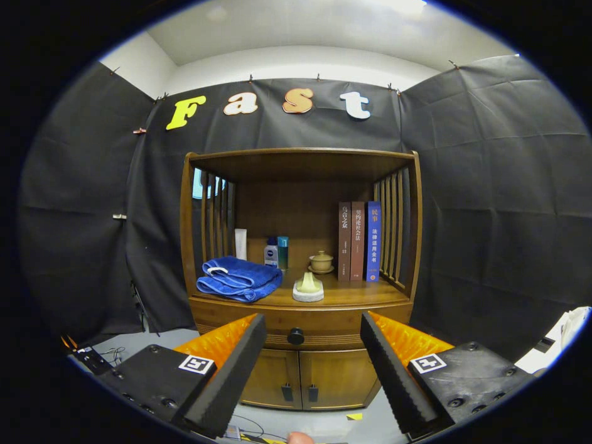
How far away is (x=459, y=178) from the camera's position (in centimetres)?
73.7

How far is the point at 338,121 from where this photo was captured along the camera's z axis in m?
1.16

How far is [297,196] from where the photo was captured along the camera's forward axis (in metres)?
0.76

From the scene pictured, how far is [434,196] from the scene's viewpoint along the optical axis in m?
0.89

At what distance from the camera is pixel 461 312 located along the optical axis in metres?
0.64

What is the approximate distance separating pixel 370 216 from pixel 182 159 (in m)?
1.18

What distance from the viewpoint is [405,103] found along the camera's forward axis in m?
1.10

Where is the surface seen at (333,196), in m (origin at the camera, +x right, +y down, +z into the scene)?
(0.135, -0.110, 0.744)

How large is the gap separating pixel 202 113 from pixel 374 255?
1445mm

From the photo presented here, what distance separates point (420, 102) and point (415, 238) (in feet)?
4.14

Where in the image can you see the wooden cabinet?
[299, 278]

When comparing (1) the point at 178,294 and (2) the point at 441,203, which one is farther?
(1) the point at 178,294

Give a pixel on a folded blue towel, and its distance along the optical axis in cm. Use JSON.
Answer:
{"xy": [239, 279], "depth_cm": 46.4}

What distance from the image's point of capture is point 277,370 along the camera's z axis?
15.59 inches

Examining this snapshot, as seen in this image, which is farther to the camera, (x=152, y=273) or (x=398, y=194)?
(x=152, y=273)

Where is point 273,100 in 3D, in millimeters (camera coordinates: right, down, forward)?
(-178, -946, 1167)

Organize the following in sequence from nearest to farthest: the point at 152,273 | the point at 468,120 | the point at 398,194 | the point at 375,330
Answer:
1. the point at 375,330
2. the point at 398,194
3. the point at 468,120
4. the point at 152,273

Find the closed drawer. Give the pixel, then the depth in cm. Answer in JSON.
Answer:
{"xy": [311, 325], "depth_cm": 39.5}

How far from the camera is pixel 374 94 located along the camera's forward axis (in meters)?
1.17

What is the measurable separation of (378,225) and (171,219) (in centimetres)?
113.6
